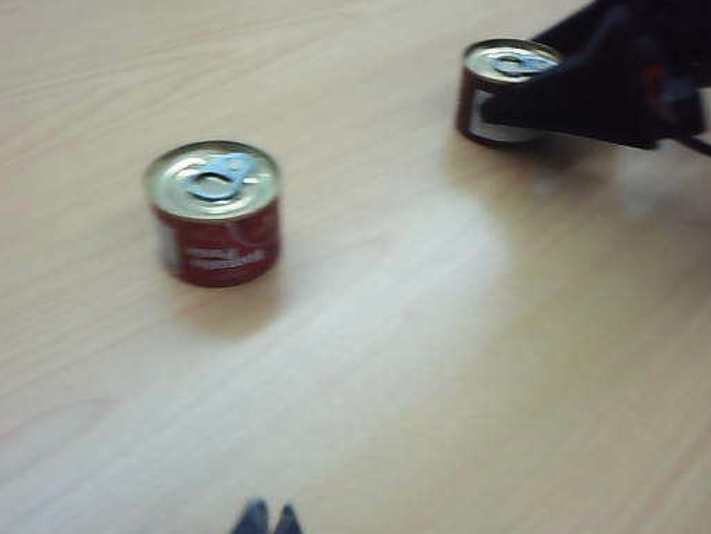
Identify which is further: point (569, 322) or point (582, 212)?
point (582, 212)

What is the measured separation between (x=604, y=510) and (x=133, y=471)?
0.149m

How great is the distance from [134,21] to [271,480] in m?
0.372

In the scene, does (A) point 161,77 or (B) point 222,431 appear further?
(A) point 161,77

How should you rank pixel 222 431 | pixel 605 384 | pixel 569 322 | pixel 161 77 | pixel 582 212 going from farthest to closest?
pixel 161 77
pixel 582 212
pixel 569 322
pixel 605 384
pixel 222 431

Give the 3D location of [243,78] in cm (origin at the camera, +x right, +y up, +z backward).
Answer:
(-7.0, 11.8, -39.7)

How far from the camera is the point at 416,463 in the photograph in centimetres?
20.8

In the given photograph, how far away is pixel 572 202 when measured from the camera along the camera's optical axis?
12.53 inches

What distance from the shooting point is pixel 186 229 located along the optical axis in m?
0.239

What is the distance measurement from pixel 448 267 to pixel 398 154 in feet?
0.297

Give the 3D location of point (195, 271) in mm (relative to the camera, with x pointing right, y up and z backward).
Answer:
(-65, -2, -254)

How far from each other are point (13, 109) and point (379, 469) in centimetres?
29.7

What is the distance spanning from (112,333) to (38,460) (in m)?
0.055

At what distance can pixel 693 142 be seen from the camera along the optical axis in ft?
1.074

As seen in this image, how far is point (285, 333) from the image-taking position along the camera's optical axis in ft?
0.807

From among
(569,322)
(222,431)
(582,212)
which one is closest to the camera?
(222,431)

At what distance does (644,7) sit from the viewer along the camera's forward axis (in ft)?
0.880

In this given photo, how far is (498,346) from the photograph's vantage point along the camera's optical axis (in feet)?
0.812

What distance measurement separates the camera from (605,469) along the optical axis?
21.1 cm

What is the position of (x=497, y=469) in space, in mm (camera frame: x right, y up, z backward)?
(46, -66, -209)

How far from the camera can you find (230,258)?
0.824 ft

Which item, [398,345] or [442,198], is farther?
[442,198]

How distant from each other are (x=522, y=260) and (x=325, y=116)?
150 millimetres
